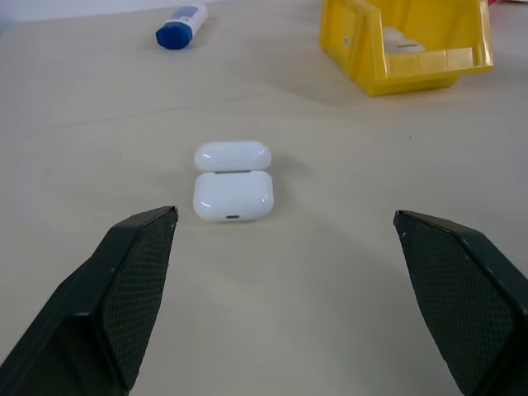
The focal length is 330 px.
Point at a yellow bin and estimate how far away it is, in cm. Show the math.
Pixel: (451, 28)
Edges: (322, 47), (491, 47)
Size in pixels = 491 - 322 = 169 px
Real size: about 17.5 cm
Distance = focal length * real size / size in pixels = 330 * 17.5 / 169 = 34.2 cm
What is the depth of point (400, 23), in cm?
42.1
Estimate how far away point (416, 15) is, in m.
0.390
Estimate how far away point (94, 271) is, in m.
0.062
